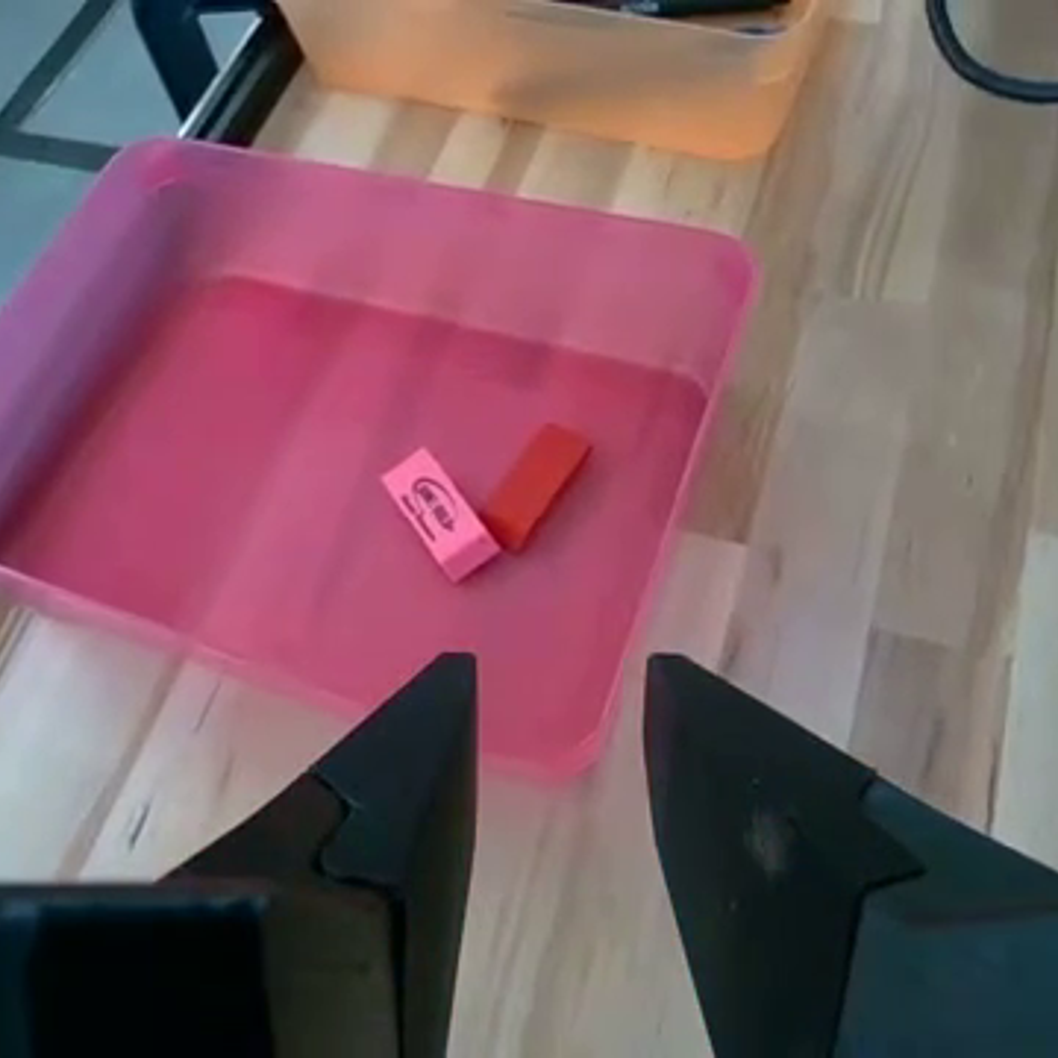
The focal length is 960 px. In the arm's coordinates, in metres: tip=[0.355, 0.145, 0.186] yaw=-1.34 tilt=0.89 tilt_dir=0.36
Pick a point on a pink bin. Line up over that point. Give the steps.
Pink bin: at (283, 321)
Where the gripper would land: (628, 940)
Offset right in the image ≈ -0.129 m
Offset up in the image ≈ 0.249 m
Image right, in the arm's axes = (cos(yaw), sin(yaw)) = (cos(-1.34), sin(-1.34)) = (0.229, -0.973)
Image up, in the arm's axes = (-sin(yaw), cos(yaw)) = (0.973, 0.229)
Move = offset right × image right + offset up × image up = -0.129 × (0.229, -0.973) + 0.249 × (0.973, 0.229) = (0.213, 0.183) m
Target = tip + move = (0.355, 0.145) + (0.213, 0.183) = (0.568, 0.328) m
Distance to move = √(0.213² + 0.183²) = 0.281 m
Lined up before the move (within 0.02 m)? 0.281 ≥ 0.02, so no
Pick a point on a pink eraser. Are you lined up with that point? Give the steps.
Pink eraser: at (418, 486)
Where the gripper would land: (628, 940)
Offset right in the image ≈ -0.065 m
Offset up in the image ≈ 0.155 m
Image right, in the arm's axes = (cos(yaw), sin(yaw)) = (cos(-1.34), sin(-1.34)) = (0.229, -0.973)
Image up, in the arm's axes = (-sin(yaw), cos(yaw)) = (0.973, 0.229)
Move = offset right × image right + offset up × image up = -0.065 × (0.229, -0.973) + 0.155 × (0.973, 0.229) = (0.136, 0.099) m
Target = tip + move = (0.355, 0.145) + (0.136, 0.099) = (0.491, 0.244) m
Distance to move = √(0.136² + 0.099²) = 0.168 m
Lined up (within 0.02 m)? 0.168 ≥ 0.02, so no
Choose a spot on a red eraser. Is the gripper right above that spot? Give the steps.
Red eraser: at (551, 459)
Where the gripper would land: (628, 940)
Offset right in the image ≈ -0.016 m
Offset up in the image ≈ 0.163 m
Image right, in the arm's axes = (cos(yaw), sin(yaw)) = (cos(-1.34), sin(-1.34)) = (0.229, -0.973)
Image up, in the arm's axes = (-sin(yaw), cos(yaw)) = (0.973, 0.229)
Move = offset right × image right + offset up × image up = -0.016 × (0.229, -0.973) + 0.163 × (0.973, 0.229) = (0.155, 0.053) m
Target = tip + move = (0.355, 0.145) + (0.155, 0.053) = (0.510, 0.198) m
Distance to move = √(0.155² + 0.053²) = 0.164 m
Lined up (within 0.02 m)? 0.164 ≥ 0.02, so no
